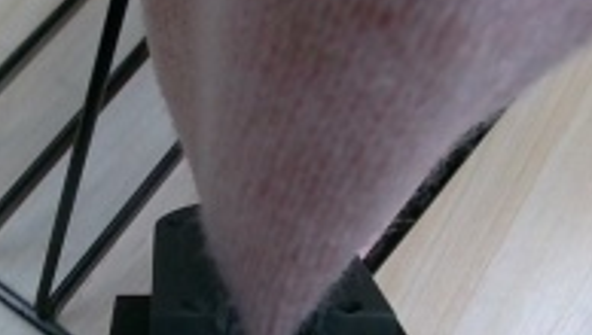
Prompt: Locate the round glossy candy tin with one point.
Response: No round glossy candy tin in view, so I can't say.

